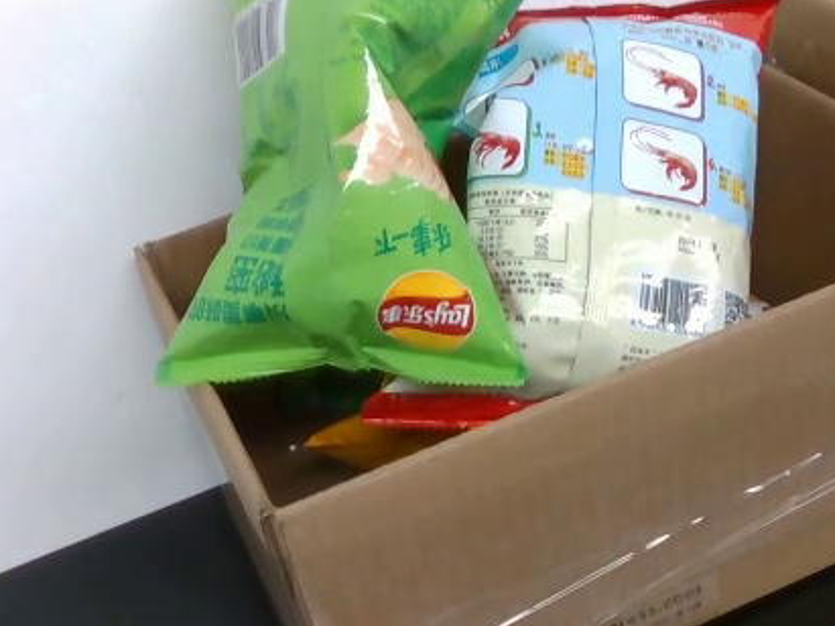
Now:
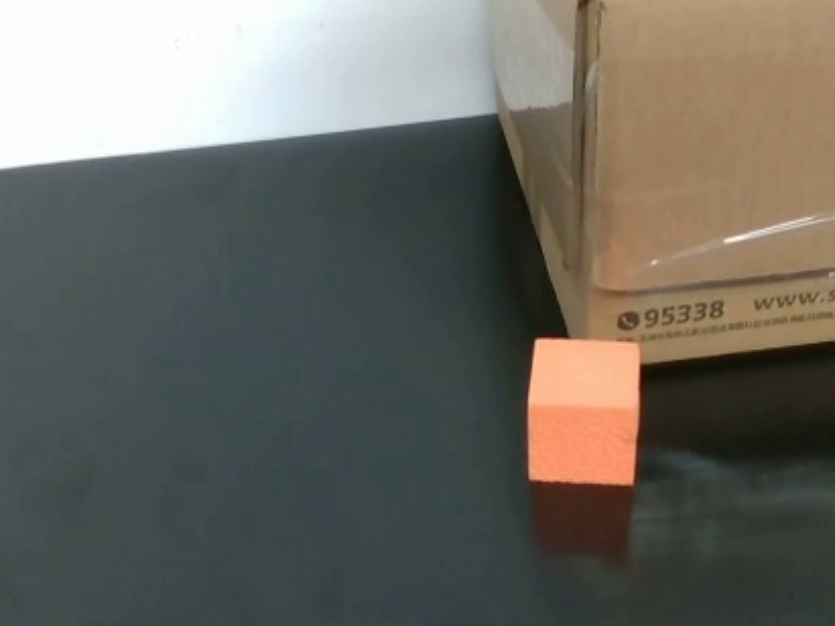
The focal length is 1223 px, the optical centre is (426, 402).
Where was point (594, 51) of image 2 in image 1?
[286, 554]
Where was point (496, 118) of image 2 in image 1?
[225, 492]
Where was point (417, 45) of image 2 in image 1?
[131, 450]
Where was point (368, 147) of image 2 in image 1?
[107, 555]
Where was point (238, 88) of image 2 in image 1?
out of view
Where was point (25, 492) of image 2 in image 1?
out of view
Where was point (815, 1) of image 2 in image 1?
[466, 465]
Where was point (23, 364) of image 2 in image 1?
out of view
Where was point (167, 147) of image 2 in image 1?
out of view
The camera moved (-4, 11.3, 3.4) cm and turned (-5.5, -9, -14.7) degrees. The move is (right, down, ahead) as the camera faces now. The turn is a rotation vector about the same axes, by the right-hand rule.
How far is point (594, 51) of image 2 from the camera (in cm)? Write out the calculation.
Match in image 1: (286, 554)
Lens distortion: small
With the camera's turn undone = (286, 554) rotated by (5.5, 9, 14.7) degrees = (458, 421)
Disparity in y = 421 - 51 = 370 px
Pixels from centre = 421 - 402 = 19 px
Depth = (focal length * move down - pixels from centre * move ahead) / disparity = (1223 * 11.3 - 19 * 3.4) / 370 = (13819.9 - 64.6) / 370 = 13755.3 / 370 = 37.2 cm
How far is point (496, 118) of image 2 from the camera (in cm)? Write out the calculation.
Match in image 1: (225, 492)
Lens distortion: small
With the camera's turn undone = (225, 492) rotated by (5.5, 9, 14.7) degrees = (416, 346)
Disparity in y = 346 - 118 = 228 px
Pixels from centre = 346 - 402 = -56 px
Depth = (focal length * move down - pixels from centre * move ahead) / disparity = (1223 * 11.3 - (-56) * 3.4) / 228 = (13819.9 - (-190.4)) / 228 = 14010.3 / 228 = 61.4 cm
